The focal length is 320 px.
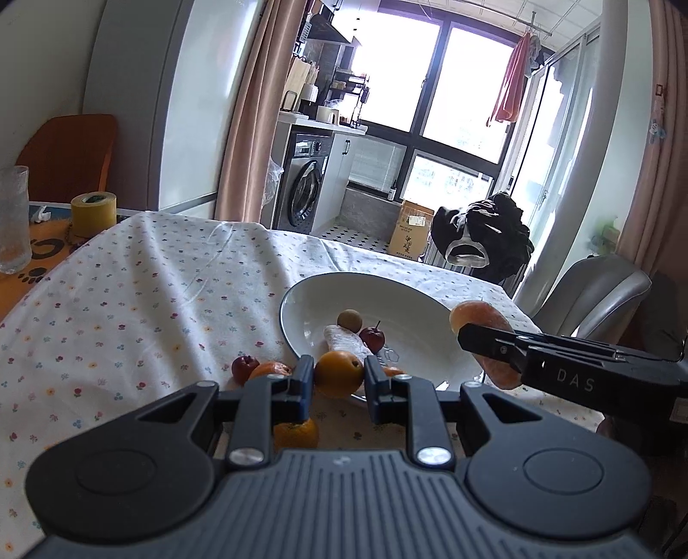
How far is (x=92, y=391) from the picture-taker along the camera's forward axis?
0.587 feet

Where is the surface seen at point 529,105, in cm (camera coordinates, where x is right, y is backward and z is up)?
(133.2, -169.0, 127.6)

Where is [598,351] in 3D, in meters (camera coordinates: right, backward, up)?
(0.168, -0.155, -0.042)

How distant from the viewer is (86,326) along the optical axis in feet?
0.75

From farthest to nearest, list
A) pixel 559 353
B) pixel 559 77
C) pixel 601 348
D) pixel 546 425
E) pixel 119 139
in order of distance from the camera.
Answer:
1. pixel 559 77
2. pixel 119 139
3. pixel 601 348
4. pixel 559 353
5. pixel 546 425

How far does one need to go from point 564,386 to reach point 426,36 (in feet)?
10.05

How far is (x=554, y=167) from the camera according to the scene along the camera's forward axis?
1.26 metres

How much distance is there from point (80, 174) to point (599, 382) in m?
1.17

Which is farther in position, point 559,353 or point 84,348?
point 84,348

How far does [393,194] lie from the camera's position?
2720mm

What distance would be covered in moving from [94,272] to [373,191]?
107.63 inches

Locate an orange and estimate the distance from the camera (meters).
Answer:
[339, 373], 0.143 meters

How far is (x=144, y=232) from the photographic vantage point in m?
0.39

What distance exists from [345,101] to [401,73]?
57.4 cm

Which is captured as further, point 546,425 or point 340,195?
point 340,195

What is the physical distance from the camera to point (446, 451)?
6.0 cm

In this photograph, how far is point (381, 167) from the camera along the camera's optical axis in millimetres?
2755

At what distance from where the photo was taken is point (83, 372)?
0.19 m
